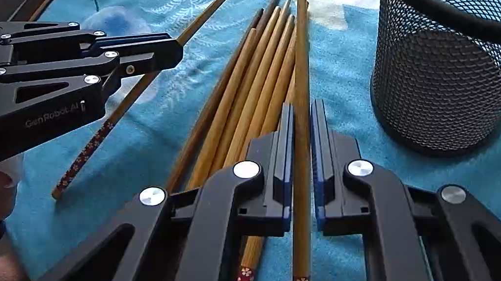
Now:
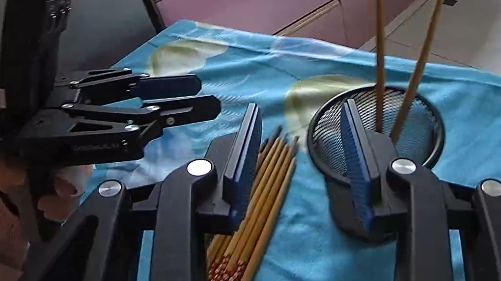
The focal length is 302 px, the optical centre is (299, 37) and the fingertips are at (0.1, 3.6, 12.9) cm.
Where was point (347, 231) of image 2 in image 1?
[401, 141]
